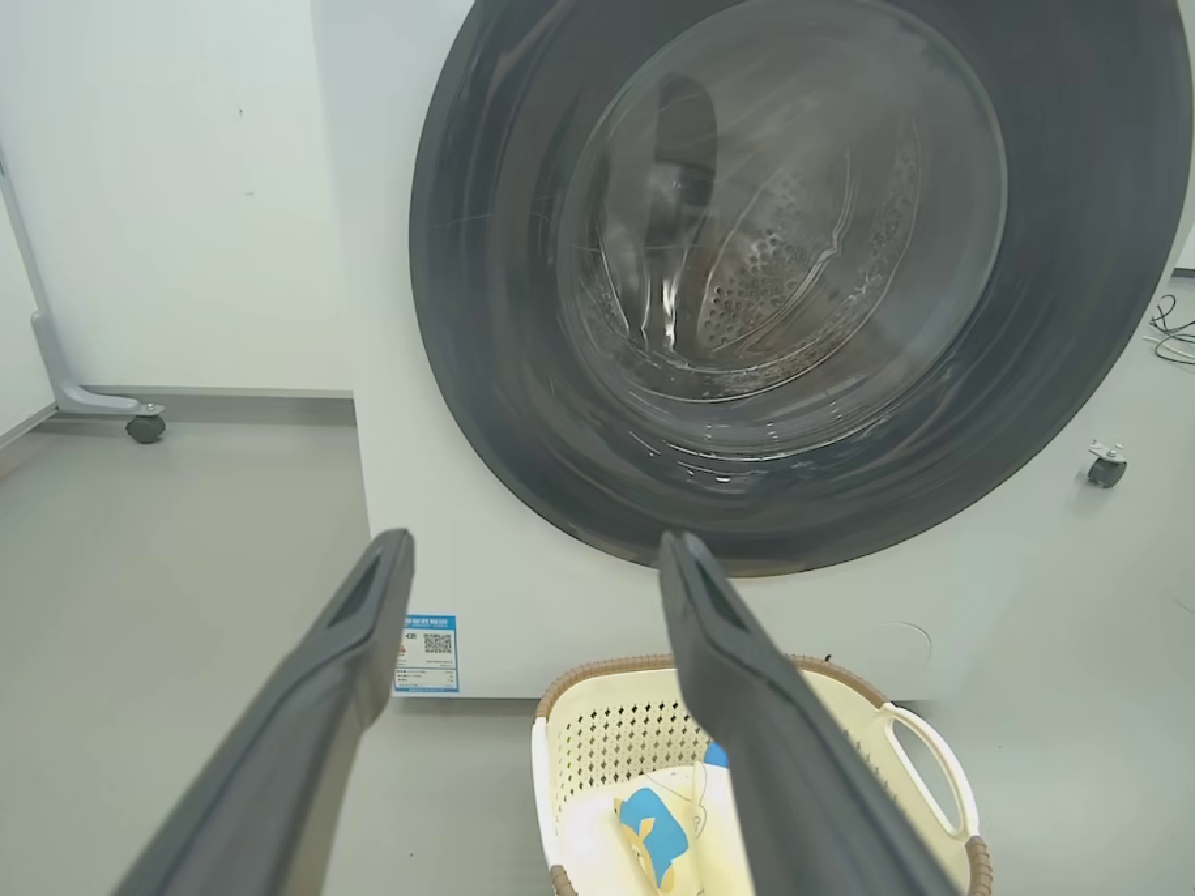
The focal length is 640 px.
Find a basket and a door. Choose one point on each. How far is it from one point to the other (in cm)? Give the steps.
Basket: at (600, 751), depth ≈ 55.3 cm
Door: at (482, 340), depth ≈ 43.3 cm
Offset across the image ≈ 34.5 cm
Depth offset = 55.3 − 43.3 = 12.0 cm
Total distance = √(offset across the image² + depth offset²) = √(34.5² + 12.0²) = 36.5 cm
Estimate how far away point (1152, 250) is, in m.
0.38
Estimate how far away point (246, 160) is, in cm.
98.3
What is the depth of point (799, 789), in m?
0.06
